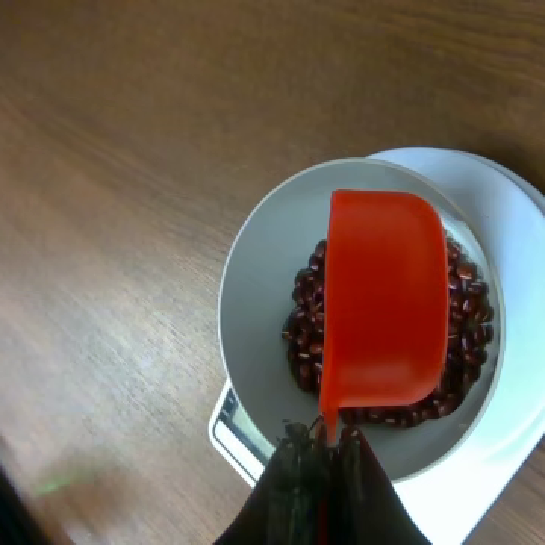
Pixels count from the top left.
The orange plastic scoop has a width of 1.2 inches.
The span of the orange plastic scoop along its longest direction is 2.3 inches.
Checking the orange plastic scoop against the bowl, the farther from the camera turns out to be the bowl.
